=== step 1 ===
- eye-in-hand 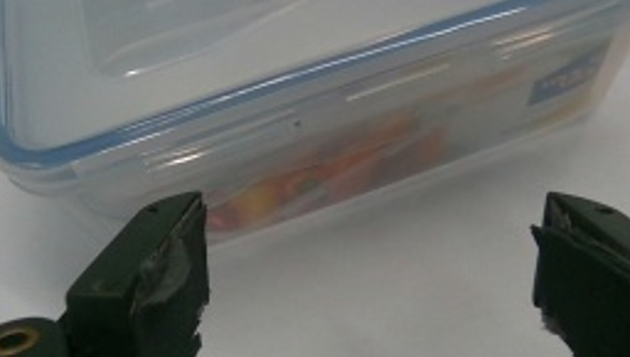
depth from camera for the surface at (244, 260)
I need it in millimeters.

around 187 millimeters

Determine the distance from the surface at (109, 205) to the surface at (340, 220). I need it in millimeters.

around 82 millimeters

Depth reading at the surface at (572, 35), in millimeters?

around 154 millimeters

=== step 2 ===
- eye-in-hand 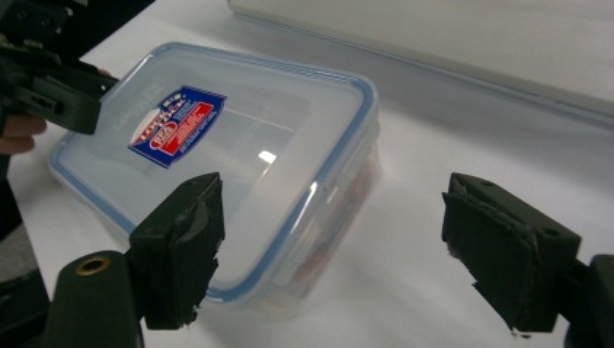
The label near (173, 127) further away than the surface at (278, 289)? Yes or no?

yes

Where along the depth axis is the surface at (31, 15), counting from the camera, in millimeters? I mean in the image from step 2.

around 231 millimeters

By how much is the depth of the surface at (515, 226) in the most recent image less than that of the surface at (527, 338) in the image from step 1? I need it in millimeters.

94 millimeters

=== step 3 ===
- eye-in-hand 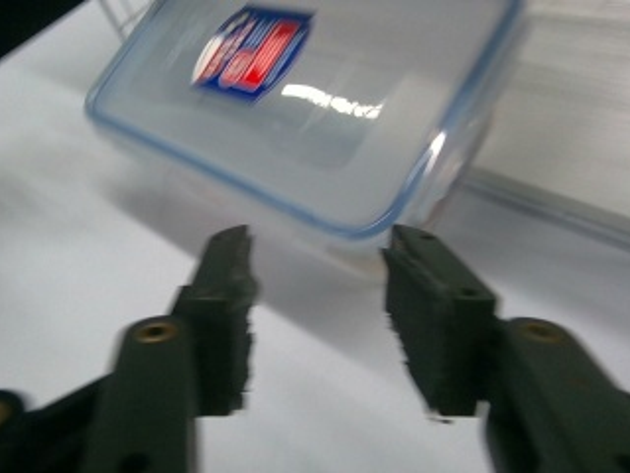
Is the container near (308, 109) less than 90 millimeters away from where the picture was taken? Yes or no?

no

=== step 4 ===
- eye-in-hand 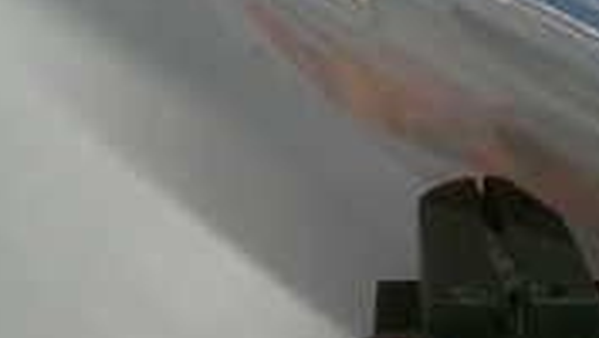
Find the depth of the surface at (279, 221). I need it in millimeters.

around 157 millimeters

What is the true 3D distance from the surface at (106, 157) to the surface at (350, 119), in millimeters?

around 55 millimeters

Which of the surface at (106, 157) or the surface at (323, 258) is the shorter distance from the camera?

the surface at (323, 258)

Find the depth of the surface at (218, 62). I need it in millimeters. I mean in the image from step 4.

around 182 millimeters

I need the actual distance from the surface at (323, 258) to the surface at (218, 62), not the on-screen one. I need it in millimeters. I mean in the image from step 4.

around 58 millimeters

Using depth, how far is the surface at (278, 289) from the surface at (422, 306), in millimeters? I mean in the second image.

around 82 millimeters

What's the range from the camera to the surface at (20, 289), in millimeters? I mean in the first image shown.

around 188 millimeters

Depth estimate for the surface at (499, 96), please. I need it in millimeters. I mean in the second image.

around 208 millimeters

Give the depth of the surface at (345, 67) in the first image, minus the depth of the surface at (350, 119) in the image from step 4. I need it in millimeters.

-34 millimeters

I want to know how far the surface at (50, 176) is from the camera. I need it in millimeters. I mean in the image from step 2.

around 309 millimeters

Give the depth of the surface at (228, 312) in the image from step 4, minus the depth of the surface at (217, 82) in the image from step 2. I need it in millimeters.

-34 millimeters

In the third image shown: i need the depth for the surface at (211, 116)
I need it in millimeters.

around 189 millimeters

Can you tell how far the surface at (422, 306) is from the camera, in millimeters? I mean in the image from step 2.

around 161 millimeters

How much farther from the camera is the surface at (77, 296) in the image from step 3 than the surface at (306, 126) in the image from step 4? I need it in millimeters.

59 millimeters

